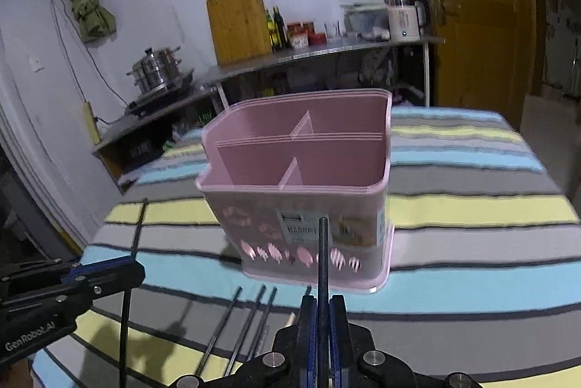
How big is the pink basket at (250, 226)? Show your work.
Real size ≈ 17.0 cm
Edges: (293, 94), (296, 283)
Size in pixels = √((296 - 293)² + (283 - 94)²) = 189 px
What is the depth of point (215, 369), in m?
0.205
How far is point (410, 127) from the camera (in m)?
0.429
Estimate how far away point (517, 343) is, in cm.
16.7
